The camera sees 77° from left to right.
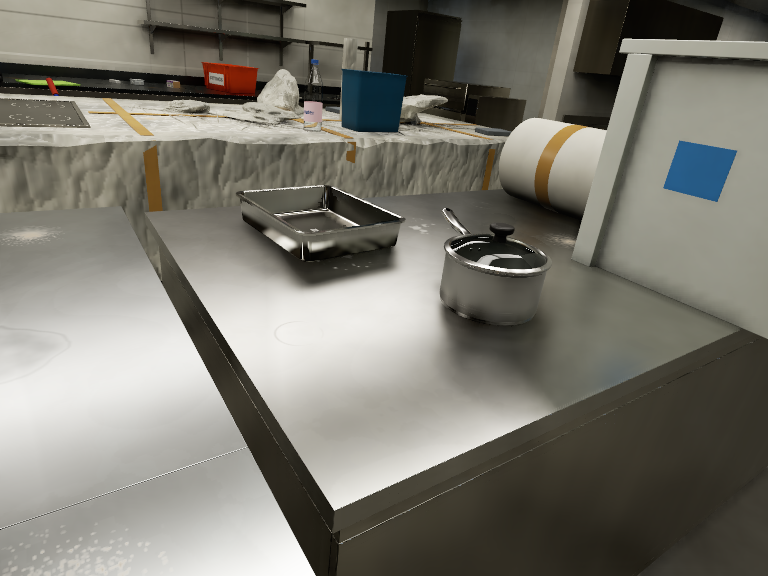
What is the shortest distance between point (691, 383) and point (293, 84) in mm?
2751

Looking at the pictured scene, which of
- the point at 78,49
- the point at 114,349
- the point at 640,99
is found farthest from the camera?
the point at 78,49

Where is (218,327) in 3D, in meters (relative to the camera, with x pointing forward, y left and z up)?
(0.698, 0.237, -0.057)

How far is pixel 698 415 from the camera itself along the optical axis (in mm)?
1008

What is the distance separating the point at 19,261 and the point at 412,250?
28.57 inches

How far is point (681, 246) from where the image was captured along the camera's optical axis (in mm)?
933

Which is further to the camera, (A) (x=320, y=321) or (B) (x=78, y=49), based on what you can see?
(B) (x=78, y=49)

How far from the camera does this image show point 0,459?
449 mm

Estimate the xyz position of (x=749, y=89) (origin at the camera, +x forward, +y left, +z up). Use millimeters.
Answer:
(806, -605, 329)

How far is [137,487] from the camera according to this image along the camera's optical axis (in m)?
0.436

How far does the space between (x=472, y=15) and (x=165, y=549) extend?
7.788 metres

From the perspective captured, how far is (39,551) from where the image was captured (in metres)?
0.374

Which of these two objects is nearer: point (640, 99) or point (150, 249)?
point (640, 99)

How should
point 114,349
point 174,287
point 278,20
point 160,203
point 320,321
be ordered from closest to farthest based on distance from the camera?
point 114,349
point 320,321
point 174,287
point 160,203
point 278,20

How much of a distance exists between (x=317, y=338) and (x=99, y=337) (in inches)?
11.28

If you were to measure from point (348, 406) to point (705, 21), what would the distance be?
6.155m

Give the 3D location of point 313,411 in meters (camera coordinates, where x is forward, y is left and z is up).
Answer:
(0.553, 0.080, -0.140)

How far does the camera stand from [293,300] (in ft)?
2.616

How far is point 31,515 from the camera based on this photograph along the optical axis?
401mm

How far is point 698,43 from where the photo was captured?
840mm

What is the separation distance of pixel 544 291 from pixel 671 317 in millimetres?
225

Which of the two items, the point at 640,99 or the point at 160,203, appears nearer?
the point at 640,99

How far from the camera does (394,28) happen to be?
20.732 ft
